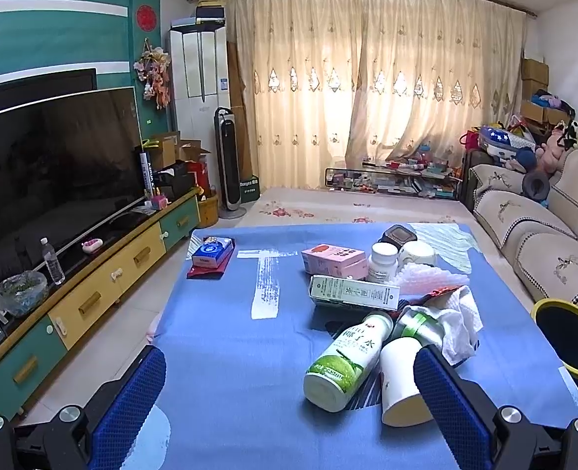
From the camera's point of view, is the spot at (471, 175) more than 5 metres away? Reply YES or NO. NO
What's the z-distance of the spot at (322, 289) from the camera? 0.40 metres
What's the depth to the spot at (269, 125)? 3.00 metres
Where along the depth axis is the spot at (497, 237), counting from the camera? 1.65 metres
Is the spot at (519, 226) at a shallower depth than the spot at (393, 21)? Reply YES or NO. YES
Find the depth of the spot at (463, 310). 0.33 metres
